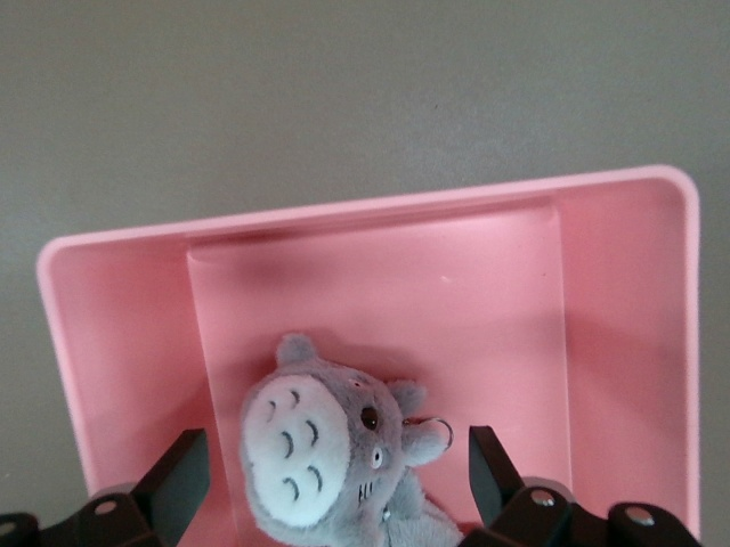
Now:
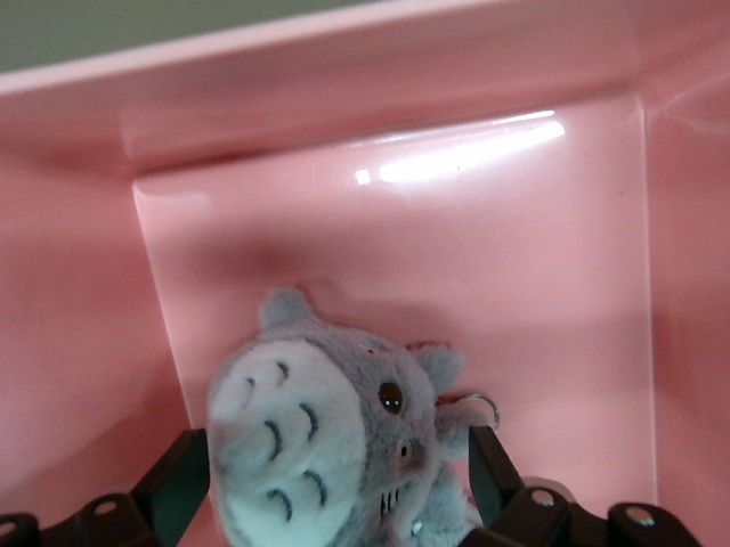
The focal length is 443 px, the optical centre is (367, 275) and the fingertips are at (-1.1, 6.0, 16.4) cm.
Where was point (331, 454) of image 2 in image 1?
[326, 456]
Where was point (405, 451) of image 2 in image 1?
[378, 457]
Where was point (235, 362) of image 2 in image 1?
[261, 389]
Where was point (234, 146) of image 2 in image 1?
[265, 230]
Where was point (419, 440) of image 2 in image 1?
[388, 449]
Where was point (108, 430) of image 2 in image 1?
[164, 421]
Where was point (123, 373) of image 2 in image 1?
[174, 383]
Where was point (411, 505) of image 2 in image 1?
[381, 495]
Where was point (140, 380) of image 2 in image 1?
[185, 388]
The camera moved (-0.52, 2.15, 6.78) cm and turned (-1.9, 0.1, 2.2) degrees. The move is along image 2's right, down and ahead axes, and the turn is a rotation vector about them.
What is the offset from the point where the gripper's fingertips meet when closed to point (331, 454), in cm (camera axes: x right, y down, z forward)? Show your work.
In image 1: (326, 456)
Lens distortion: small
Corrected for the turn = (326, 456) rotated by (1.9, -0.1, -2.2) degrees = (332, 441)
Disparity in y = 441 - 454 = -13 px
Pixels from centre = 441 - 275 = 166 px
Depth = (focal length · move down - pixels from centre · move ahead) / disparity = (443 · 2.15 - 166 · 6.78) / (-13) = (952.45 - 1125.48) / (-13) = -173.03 / (-13) = 13.3 cm
Right of the camera = (x - centre x) · depth / focal length = (331 - 367) · 13.3 / 443 = -1.1 cm
Down from the camera = (y - centre y) · depth / focal length = (454 - 275) · 13.3 / 443 = 5.4 cm
Offset = (right, down, depth) - fingertips = (-1.1, 5.4, 13.3) - (-1.1, 6.0, 16.4) = (0.0, -0.6, -3.1) cm
Is that point where the fingertips would close? maybe
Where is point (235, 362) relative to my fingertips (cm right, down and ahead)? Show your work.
In image 1: (261, 389)
Lens distortion: small
Corrected for the turn = (261, 389) rotated by (1.9, -0.1, -2.2) degrees = (265, 377)
Disparity in x = 265 - 235 = 30 px
Pixels from centre = 265 - 367 = -102 px
Depth = (focal length · move right - pixels from centre · move ahead) / disparity = (443 · (-0.52) - (-102) · 6.78) / 30 = (-230.36 - (-691.56)) / 30 = 461.2 / 30 = 15.4 cm
Right of the camera = (x - centre x) · depth / focal length = (235 - 367) · 15.4 / 443 = -4.6 cm
Down from the camera = (y - centre y) · depth / focal length = (362 - 275) · 15.4 / 443 = 3.0 cm
Offset = (right, down, depth) - fingertips = (-4.6, 3.0, 15.4) - (-1.1, 6.0, 16.4) = (-3.5, -3.0, -1.0) cm
Is that point where the fingertips would close? no
